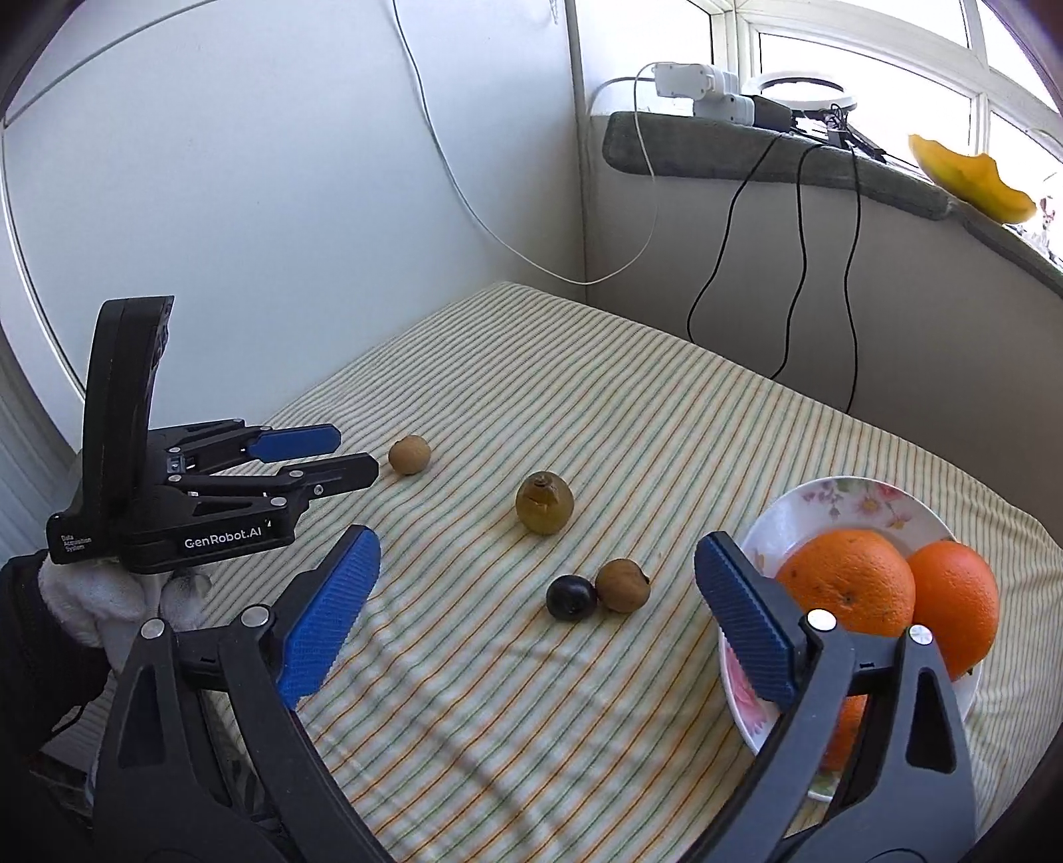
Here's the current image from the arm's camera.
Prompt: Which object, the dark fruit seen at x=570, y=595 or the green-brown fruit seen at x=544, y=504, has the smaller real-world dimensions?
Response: dark fruit

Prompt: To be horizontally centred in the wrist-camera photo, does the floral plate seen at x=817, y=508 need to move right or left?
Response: left

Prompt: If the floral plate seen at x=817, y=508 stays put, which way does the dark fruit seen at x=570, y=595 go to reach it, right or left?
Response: right

